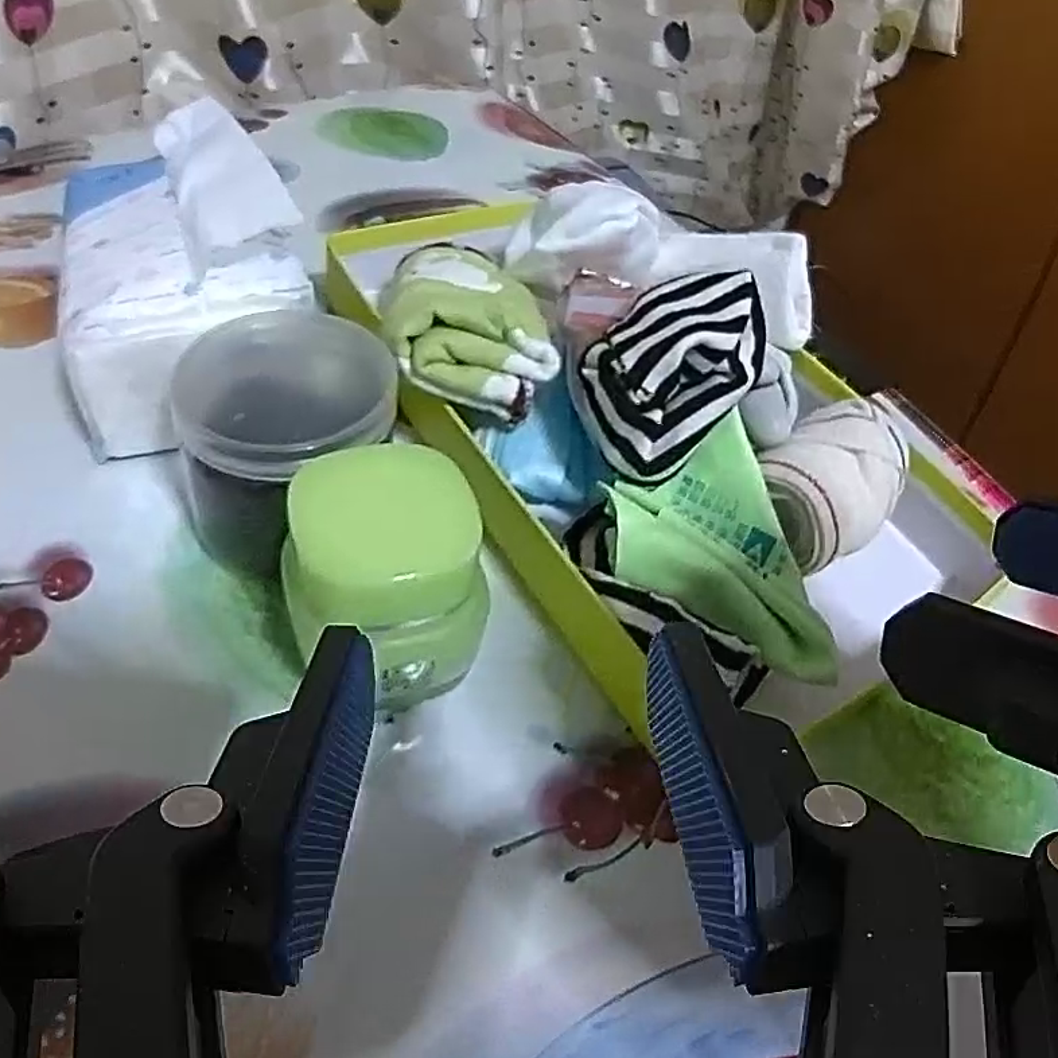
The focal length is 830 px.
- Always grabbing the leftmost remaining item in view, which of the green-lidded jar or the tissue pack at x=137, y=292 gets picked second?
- the green-lidded jar
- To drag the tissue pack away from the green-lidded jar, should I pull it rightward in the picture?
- no
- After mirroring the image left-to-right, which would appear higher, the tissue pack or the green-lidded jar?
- the tissue pack
